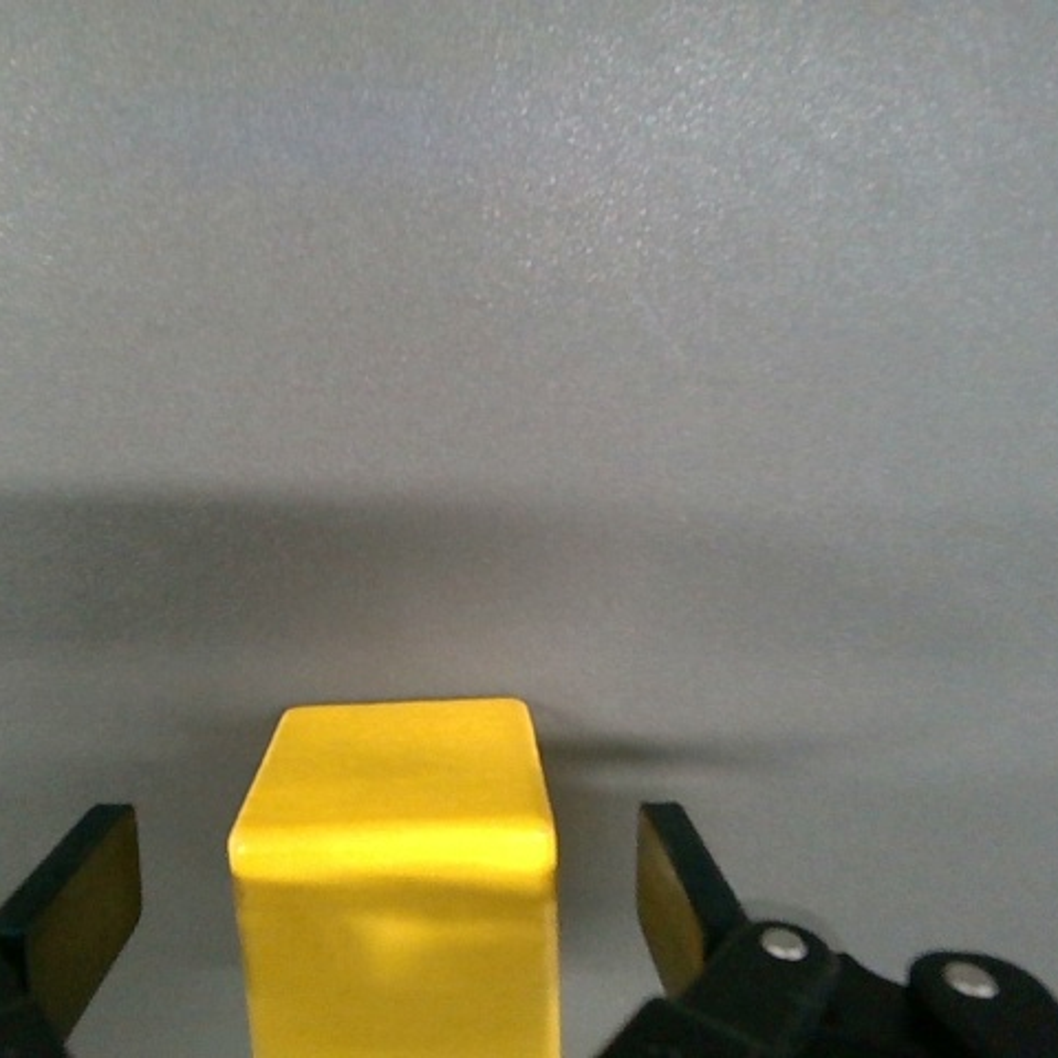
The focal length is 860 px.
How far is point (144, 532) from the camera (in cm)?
16.6
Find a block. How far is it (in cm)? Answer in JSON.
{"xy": [395, 840], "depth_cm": 12.6}
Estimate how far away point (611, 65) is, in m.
0.150
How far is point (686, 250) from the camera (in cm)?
15.6
